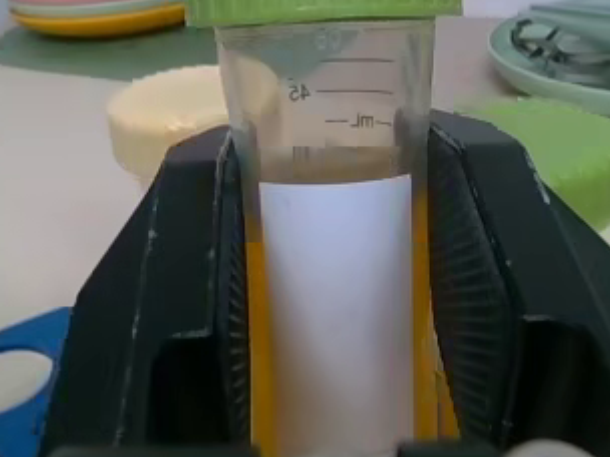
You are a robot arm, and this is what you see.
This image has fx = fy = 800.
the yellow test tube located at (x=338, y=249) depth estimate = 9.0 centimetres
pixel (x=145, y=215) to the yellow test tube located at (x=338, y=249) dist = 2.2 centimetres
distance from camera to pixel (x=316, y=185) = 8.9 centimetres
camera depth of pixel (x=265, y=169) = 9.1 centimetres
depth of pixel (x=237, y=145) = 9.4 centimetres
